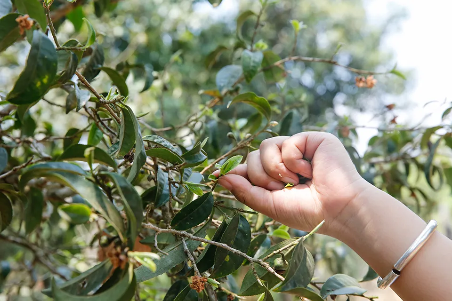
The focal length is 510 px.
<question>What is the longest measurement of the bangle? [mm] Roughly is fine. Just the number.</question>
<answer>58</answer>
